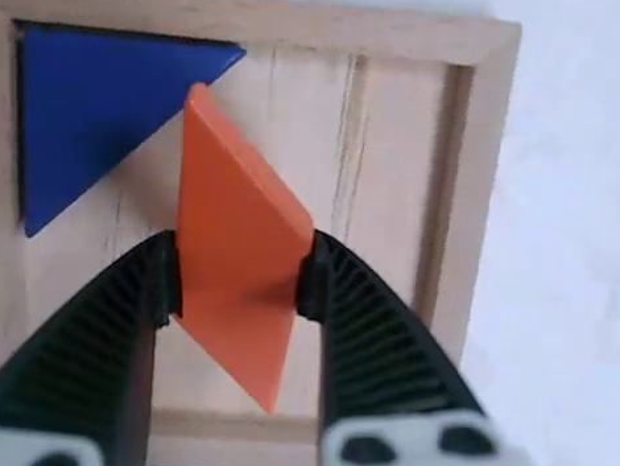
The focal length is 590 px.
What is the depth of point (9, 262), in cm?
14.6
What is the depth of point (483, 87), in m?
0.14
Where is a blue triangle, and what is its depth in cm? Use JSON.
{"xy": [90, 106], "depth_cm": 13.4}
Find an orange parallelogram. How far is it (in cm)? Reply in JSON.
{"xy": [227, 199], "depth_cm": 11.7}
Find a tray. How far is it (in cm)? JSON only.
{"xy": [478, 199], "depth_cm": 14.5}
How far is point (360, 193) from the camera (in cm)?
14.7
